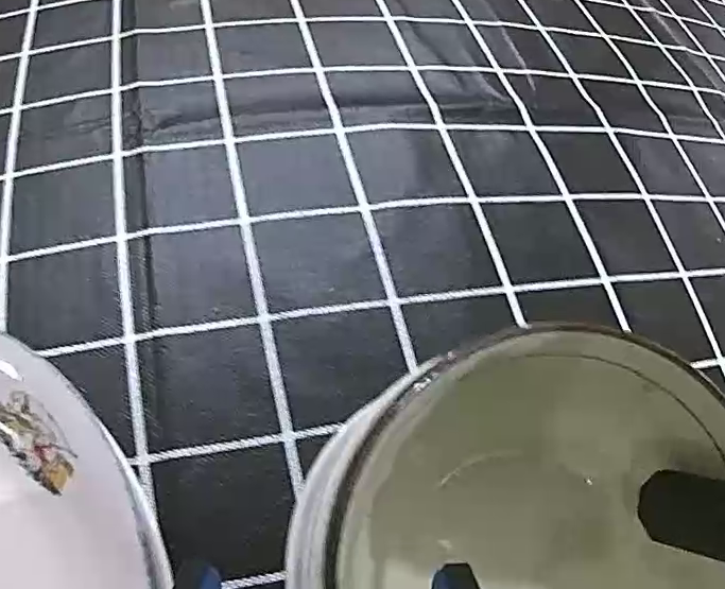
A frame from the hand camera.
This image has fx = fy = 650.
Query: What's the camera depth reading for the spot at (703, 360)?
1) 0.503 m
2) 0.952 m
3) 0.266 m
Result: 3
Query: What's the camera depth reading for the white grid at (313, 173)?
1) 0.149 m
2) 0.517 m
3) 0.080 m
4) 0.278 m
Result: 4
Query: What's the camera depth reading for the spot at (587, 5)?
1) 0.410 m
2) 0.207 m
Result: 1
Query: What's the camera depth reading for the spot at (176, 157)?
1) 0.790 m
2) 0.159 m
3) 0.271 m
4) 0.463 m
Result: 3
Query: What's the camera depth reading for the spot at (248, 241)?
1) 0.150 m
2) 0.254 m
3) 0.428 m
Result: 2
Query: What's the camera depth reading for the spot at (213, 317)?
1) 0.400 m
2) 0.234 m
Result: 2
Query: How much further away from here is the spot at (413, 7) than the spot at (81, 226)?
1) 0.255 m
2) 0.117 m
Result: 2
